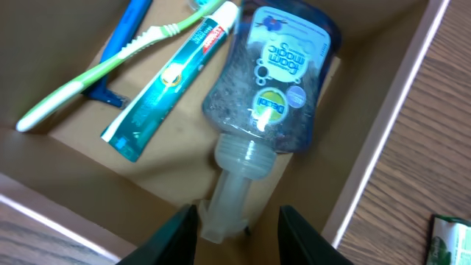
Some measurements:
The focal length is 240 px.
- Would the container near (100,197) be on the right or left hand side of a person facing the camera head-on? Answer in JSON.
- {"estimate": "right"}
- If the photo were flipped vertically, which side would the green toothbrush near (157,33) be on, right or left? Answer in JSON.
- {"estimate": "left"}
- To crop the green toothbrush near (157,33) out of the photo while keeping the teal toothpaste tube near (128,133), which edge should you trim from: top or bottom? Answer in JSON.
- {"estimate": "top"}
